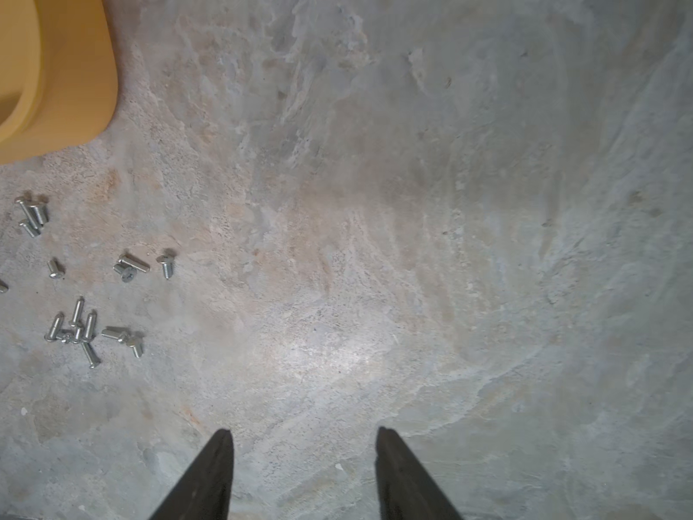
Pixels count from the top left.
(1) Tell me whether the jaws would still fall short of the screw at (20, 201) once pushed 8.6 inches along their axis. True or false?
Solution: false
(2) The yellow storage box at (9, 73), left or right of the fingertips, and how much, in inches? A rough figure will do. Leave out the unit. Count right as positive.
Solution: -8
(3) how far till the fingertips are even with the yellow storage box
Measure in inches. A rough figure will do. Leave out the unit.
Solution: 7
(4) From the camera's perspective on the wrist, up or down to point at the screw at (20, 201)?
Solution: up
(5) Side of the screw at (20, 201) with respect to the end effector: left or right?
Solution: left
